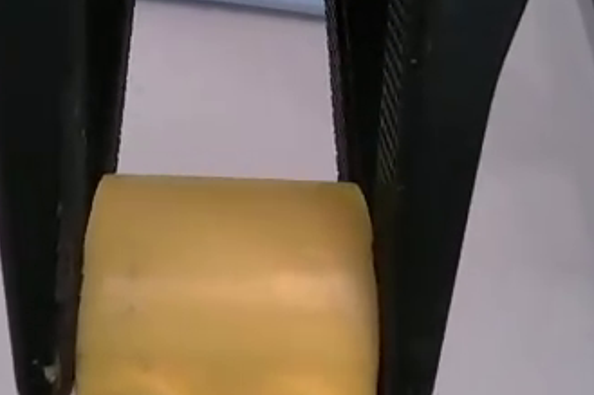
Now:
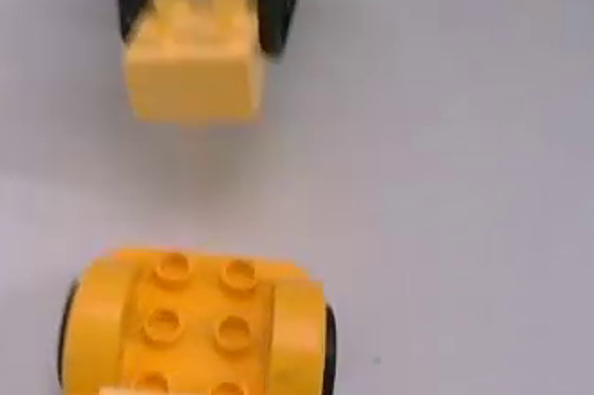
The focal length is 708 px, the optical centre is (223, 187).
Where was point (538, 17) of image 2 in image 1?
hidden
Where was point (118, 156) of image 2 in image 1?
hidden
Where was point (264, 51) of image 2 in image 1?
moved
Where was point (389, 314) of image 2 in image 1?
out of view
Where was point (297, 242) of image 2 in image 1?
out of view
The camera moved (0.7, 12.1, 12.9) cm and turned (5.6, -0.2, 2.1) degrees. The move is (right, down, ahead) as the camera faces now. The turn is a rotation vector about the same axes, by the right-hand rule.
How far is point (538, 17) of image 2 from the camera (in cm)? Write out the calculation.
In image 1: hidden, so can't triangulate
Depth by eye ~ 29.6 cm
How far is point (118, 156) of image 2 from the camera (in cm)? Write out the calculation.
In image 1: hidden, so can't triangulate
Depth by eye ~ 23.1 cm
